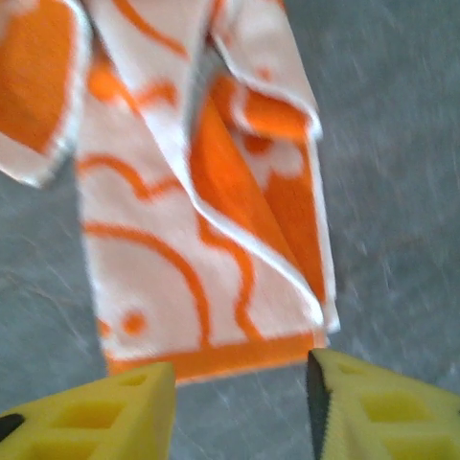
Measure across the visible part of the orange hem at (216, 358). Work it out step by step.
Physical size: about 1.4 cm
Opposite edges: (215, 347), (218, 375)
Size in the image = sqrt((218 - 215)^2 + (375 - 347)^2) = 28 px
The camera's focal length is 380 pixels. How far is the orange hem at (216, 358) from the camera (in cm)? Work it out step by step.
Distance from the camera = focal length * physical size / size in the image = 380 * 1.4 / 28 = 19.0 cm
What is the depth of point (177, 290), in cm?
18.4
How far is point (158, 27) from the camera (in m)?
0.170
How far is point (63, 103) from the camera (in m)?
0.182
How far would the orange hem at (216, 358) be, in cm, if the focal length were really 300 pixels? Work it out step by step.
Distance from the camera = focal length * physical size / size in the image = 300 * 1.4 / 28 = 15.0 cm
